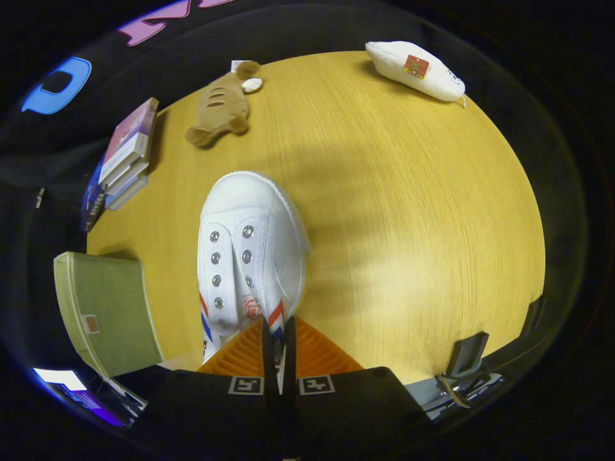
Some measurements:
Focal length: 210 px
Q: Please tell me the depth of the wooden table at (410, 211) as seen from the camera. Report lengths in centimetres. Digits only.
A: 22.8
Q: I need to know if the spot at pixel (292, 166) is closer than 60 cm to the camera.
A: Yes
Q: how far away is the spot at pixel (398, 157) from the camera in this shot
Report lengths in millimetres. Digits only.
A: 242
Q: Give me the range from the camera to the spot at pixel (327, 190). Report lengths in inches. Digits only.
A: 10.2
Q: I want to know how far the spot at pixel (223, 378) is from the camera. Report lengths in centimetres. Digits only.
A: 5.6
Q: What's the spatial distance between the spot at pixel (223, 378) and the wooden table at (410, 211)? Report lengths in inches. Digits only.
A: 9.7
